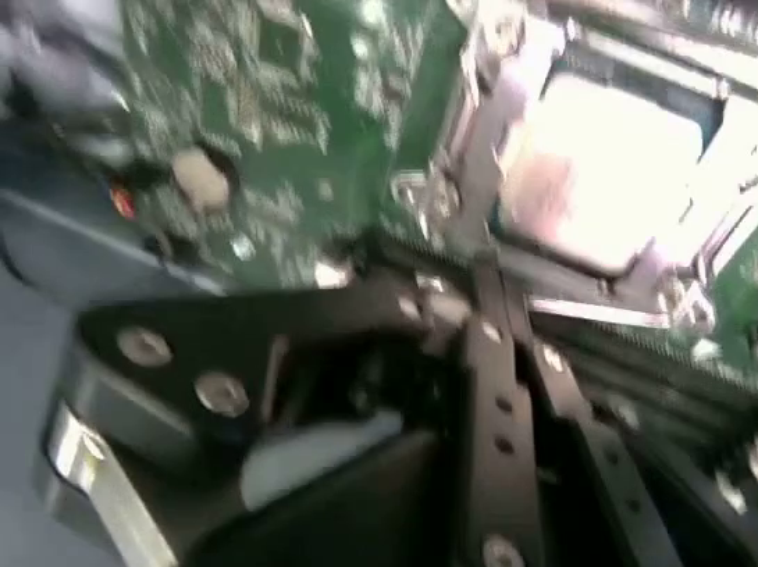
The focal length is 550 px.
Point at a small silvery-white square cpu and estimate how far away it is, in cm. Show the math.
Position in the image: (598, 166)
Endpoints: (508, 139), (683, 211)
Size in the image = sqrt((683 - 508)^2 + (211 - 139)^2) = 189 px
Real size: about 4.8 cm
Distance = focal length * real size / size in the image = 550 * 4.8 / 189 = 14.0 cm
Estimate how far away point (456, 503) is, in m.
0.070
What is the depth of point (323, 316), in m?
0.099
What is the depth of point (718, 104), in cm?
12.4
